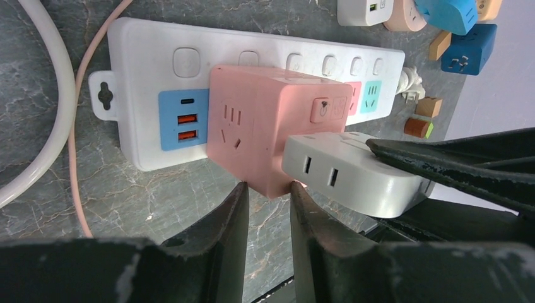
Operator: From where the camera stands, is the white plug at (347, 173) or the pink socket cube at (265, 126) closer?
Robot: The white plug.
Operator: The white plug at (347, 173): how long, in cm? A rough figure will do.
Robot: 6 centimeters.
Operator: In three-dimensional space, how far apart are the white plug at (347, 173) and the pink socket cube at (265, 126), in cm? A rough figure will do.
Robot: 5 centimeters.
